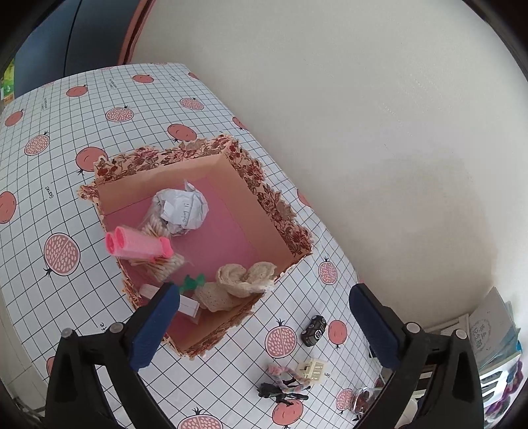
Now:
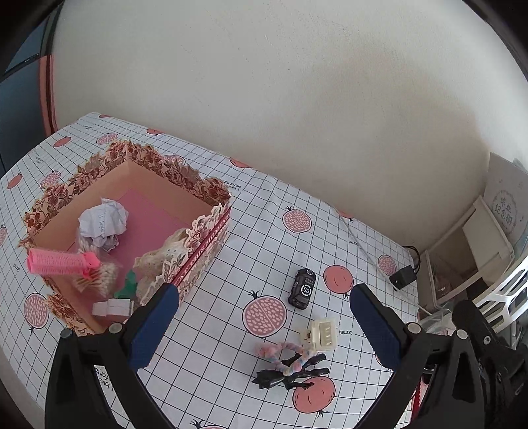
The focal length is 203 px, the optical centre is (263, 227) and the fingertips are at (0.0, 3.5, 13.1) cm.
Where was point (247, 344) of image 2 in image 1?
[261, 360]
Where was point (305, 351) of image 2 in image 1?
[299, 379]
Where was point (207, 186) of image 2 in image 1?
[294, 230]
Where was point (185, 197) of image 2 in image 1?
[265, 223]
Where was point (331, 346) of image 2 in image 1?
[316, 381]
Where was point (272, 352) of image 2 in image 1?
[279, 372]
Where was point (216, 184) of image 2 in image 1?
[304, 234]
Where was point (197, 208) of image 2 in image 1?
[272, 239]
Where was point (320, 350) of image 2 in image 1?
[310, 381]
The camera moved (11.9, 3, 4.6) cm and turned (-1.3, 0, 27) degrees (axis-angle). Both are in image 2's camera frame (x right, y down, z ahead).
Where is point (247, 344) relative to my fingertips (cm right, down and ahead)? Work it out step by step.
Match in image 1: (261, 360)
Lens distortion: too large to triangulate
Depth ~ 24.8 cm
Right of the camera ~ -2.2 cm
Down from the camera ~ 16.4 cm
Offset = (right, down, depth) - fingertips = (-2.2, 16.4, 24.8) - (0.0, 3.5, 13.1) = (-2.2, 12.9, 11.7) cm
Between the fingers? no
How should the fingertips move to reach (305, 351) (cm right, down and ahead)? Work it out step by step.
Match in image 1: (299, 379)
Lens distortion: too large to triangulate
Depth ~ 20.3 cm
Right of the camera ~ 5.0 cm
Down from the camera ~ 14.7 cm
Offset = (right, down, depth) - fingertips = (5.0, 14.7, 20.3) - (0.0, 3.5, 13.1) = (5.0, 11.2, 7.2) cm
Between the fingers? no
